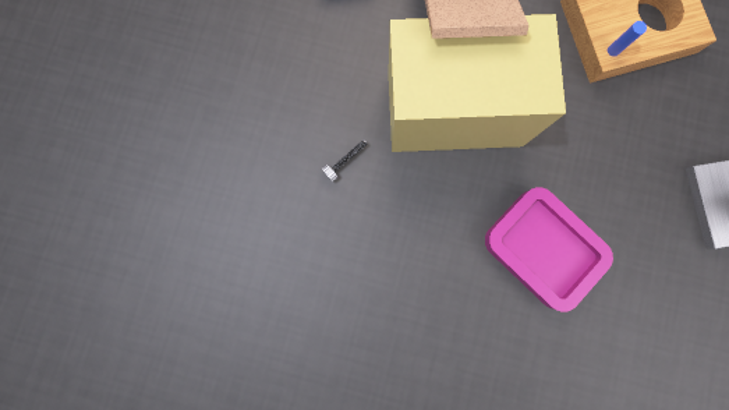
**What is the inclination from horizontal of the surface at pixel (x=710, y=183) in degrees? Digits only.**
0

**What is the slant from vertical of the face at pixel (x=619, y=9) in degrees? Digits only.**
90

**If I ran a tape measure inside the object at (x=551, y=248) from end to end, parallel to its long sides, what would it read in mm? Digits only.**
66

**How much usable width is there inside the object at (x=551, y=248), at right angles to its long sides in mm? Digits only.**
47

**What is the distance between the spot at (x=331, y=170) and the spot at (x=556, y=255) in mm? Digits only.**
189

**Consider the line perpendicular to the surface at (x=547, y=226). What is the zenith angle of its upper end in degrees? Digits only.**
0

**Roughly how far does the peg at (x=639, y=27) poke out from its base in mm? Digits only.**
42

